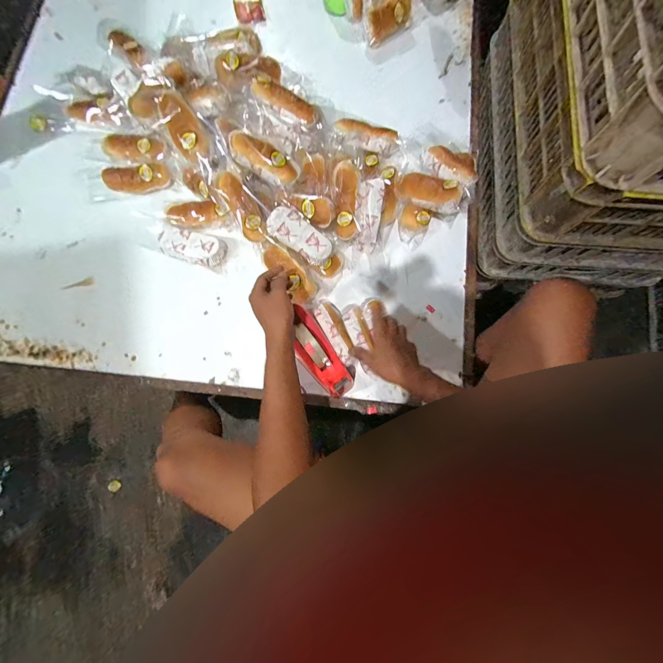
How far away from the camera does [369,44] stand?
2.720ft

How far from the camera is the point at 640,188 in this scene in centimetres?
41.0

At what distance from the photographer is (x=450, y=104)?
0.775 metres

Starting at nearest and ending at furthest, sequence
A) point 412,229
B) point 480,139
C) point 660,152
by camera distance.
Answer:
point 660,152
point 412,229
point 480,139

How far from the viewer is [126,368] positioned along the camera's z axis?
649 millimetres

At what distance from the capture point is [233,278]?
2.268ft

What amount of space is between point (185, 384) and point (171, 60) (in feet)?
2.219

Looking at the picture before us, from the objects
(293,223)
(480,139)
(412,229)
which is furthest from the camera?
(480,139)

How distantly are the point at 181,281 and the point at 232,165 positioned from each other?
0.883ft

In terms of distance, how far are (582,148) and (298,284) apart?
0.487 meters

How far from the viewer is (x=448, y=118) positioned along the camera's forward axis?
0.764 meters

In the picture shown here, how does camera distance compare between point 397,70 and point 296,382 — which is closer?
point 296,382

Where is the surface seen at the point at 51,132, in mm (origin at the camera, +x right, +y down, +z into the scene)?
(-683, -486, 749)

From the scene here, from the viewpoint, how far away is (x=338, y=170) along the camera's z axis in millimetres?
618

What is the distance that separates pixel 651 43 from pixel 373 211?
15.72 inches

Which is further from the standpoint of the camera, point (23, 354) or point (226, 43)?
point (226, 43)

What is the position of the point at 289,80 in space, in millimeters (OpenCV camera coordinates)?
(-101, -608, 743)

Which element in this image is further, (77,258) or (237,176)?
(77,258)

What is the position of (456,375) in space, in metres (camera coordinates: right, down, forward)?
(0.269, 0.094, 0.661)

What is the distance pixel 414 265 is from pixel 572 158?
0.320 m

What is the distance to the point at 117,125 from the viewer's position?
0.726 metres

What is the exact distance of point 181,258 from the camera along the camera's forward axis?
0.679 meters

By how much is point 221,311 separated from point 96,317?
27.6 cm
